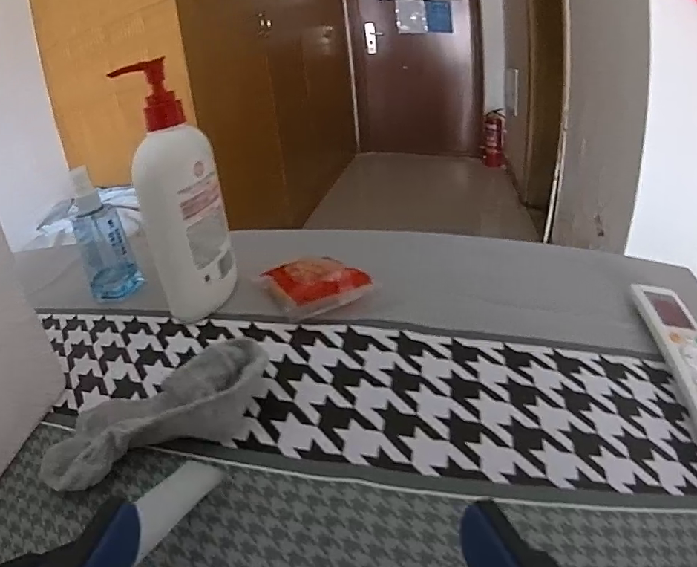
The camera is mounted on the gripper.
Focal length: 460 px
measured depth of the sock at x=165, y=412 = 19.7cm
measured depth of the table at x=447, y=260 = 39.5cm
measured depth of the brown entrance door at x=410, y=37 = 319.4cm
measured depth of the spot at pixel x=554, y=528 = 17.3cm
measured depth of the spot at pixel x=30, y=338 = 23.8cm
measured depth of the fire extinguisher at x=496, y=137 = 327.9cm
